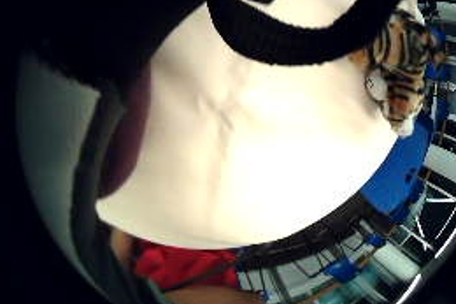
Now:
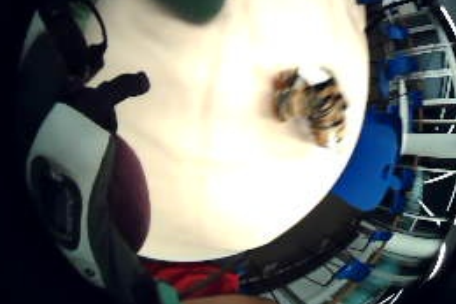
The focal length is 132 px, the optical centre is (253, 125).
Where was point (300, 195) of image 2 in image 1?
[344, 183]
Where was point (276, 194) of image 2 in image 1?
[323, 176]
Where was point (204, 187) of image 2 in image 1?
[230, 151]
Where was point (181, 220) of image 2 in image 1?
[185, 199]
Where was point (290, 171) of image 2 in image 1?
[346, 148]
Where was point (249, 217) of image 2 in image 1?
[283, 203]
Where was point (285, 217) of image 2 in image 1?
[320, 206]
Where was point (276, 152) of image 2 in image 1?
[339, 116]
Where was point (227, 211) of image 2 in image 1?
[256, 193]
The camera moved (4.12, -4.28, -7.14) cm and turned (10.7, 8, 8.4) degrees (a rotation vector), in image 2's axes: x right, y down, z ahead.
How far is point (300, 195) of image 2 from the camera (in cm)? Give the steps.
Match in image 1: (344, 183)
Lens distortion: too large to triangulate
Estimated depth: about 26.0 cm
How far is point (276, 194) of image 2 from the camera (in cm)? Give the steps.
Match in image 1: (323, 176)
Lens distortion: too large to triangulate
Estimated depth: about 23.0 cm
